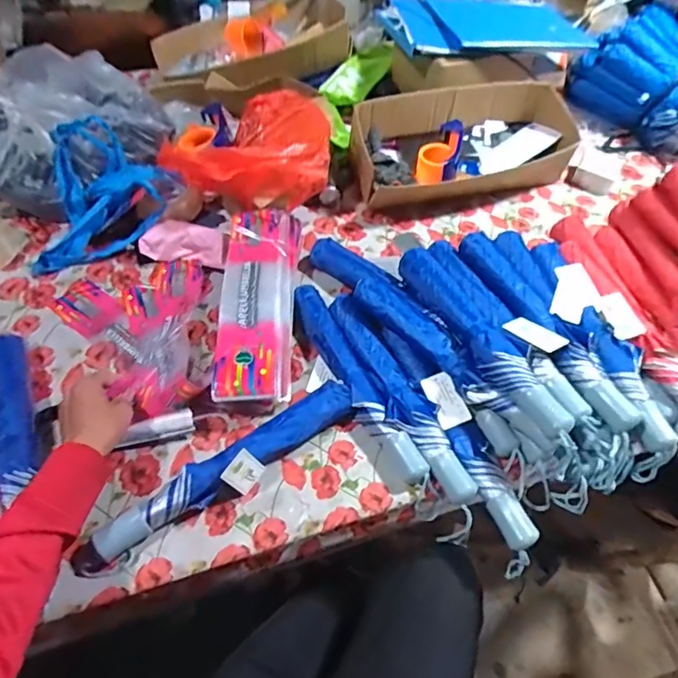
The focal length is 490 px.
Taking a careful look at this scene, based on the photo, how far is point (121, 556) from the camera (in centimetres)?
55.1

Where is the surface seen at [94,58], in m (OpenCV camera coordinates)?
(-0.409, -0.469, 0.825)

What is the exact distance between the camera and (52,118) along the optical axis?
0.771 metres

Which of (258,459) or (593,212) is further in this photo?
(593,212)

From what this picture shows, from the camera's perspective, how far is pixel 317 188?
86.4cm

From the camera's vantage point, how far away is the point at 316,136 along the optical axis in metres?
0.840

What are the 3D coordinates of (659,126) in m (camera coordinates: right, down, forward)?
(0.676, -0.449, 1.039)

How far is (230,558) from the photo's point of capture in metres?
0.563

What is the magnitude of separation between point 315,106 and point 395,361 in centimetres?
50.0

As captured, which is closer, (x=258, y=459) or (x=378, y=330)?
(x=258, y=459)

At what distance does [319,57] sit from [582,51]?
576mm

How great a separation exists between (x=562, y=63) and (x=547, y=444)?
96.0cm

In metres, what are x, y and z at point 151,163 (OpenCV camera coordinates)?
(-0.328, -0.307, 0.862)

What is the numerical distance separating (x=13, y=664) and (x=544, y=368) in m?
0.617

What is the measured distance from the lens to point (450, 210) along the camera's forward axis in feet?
3.084

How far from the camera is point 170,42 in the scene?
1.072 meters

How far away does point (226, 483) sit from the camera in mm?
569

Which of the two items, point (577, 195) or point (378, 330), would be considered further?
point (577, 195)

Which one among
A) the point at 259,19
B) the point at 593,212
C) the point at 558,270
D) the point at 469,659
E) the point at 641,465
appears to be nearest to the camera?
the point at 469,659

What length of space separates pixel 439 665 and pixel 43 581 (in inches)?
16.53

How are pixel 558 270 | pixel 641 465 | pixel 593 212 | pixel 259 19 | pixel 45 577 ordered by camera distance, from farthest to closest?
pixel 259 19, pixel 593 212, pixel 558 270, pixel 641 465, pixel 45 577

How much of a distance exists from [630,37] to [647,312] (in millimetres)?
667

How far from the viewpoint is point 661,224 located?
0.731 m
